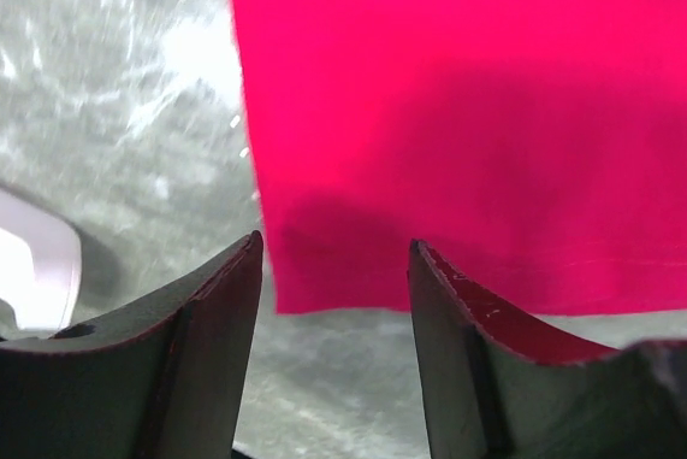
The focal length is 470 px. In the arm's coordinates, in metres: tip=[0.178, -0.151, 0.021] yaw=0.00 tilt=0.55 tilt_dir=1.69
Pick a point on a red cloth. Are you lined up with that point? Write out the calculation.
Red cloth: at (497, 82)
Going straight down, the gripper lands at: (339, 228)
Gap right in the image ≈ 0.048 m
Gap up in the image ≈ 0.051 m
Image right, in the arm's axes = (cos(yaw), sin(yaw)) = (cos(0.00), sin(0.00)) = (1.000, 0.000)
Image up, in the arm's axes = (-sin(yaw), cos(yaw)) = (0.000, 1.000)
Move = gap right × image right + gap up × image up = 0.048 × (1.000, 0.000) + 0.051 × (0.000, 1.000) = (0.048, 0.051) m
Goal = tip + move = (0.178, -0.151) + (0.048, 0.051) = (0.226, -0.100) m
Length of the move = √(0.048² + 0.051²) = 0.070 m
Lined up (within 0.02 m)? 0.070 ≥ 0.02, so no
